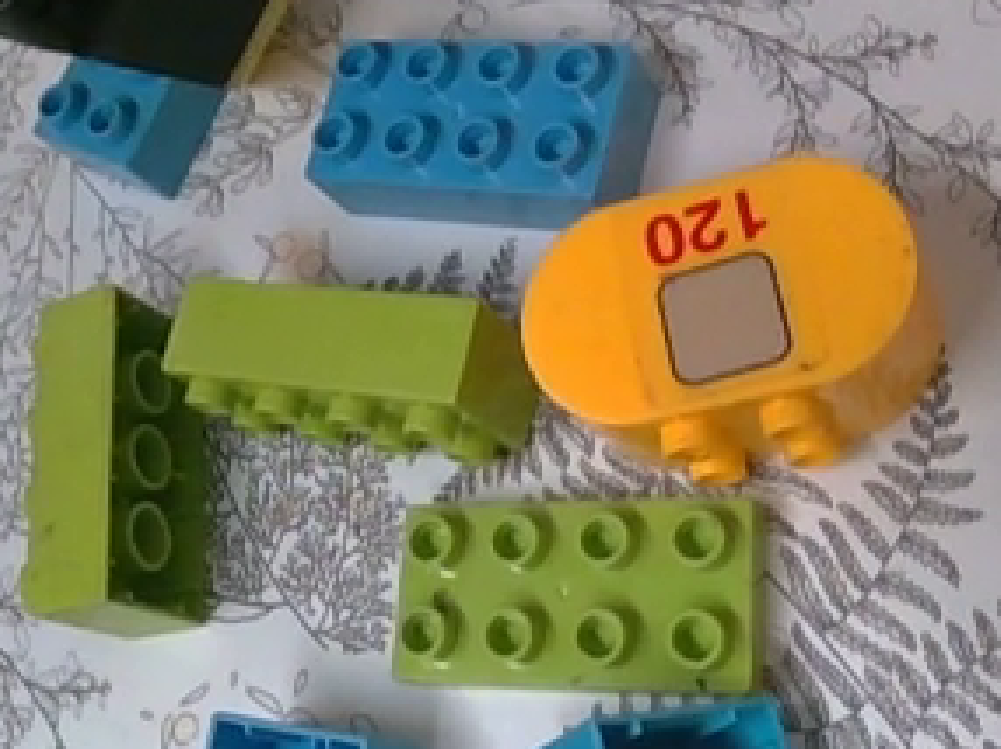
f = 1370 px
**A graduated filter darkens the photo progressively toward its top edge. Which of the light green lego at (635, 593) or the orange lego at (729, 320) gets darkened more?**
The orange lego.

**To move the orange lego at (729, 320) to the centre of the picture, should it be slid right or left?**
Left.

